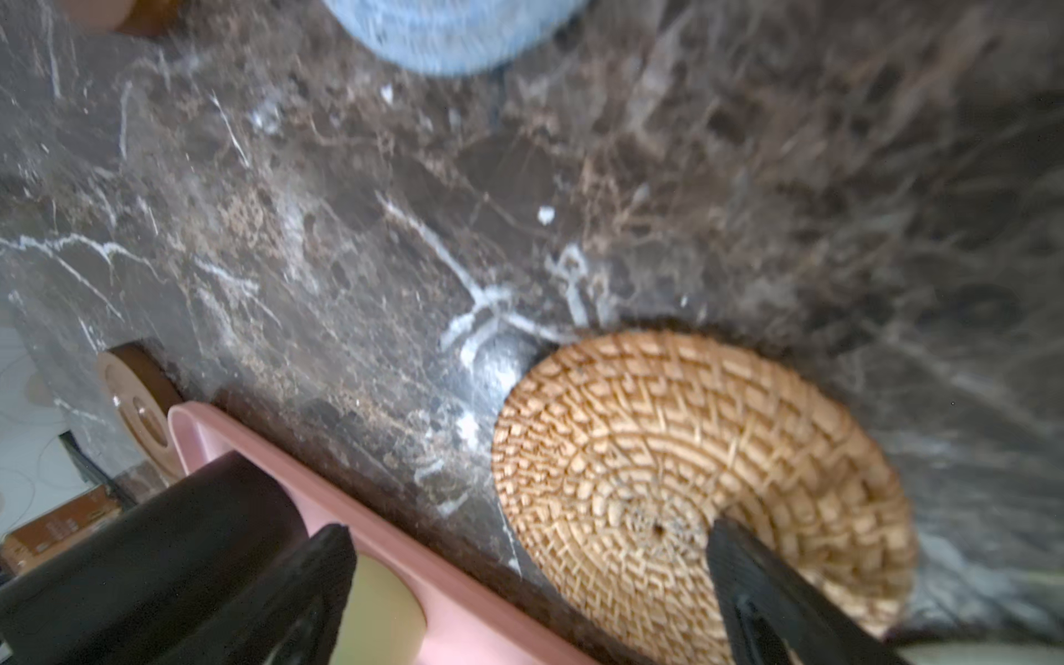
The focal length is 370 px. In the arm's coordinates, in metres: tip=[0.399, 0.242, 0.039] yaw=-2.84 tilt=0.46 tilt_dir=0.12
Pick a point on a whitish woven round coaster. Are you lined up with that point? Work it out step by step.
Whitish woven round coaster: at (655, 433)
Going straight down, the gripper lands at: (565, 479)
Error right in the picture ≈ 0.024 m
Error up in the picture ≈ 0.023 m
Picture right, in the arm's axes = (cos(yaw), sin(yaw)) = (cos(-2.84), sin(-2.84)) = (-0.955, -0.297)
Picture up, in the arm's axes = (-sin(yaw), cos(yaw)) = (0.297, -0.955)
Move = error right × picture right + error up × picture up = 0.024 × (-0.955, -0.297) + 0.023 × (0.297, -0.955) = (-0.016, -0.029) m
Target = tip + move = (0.399, 0.242) + (-0.016, -0.029) = (0.383, 0.213) m
Length of the move = √((-0.016)² + (-0.029)²) = 0.033 m
Lined up (within 0.02 m)? 0.033 ≥ 0.02, so no
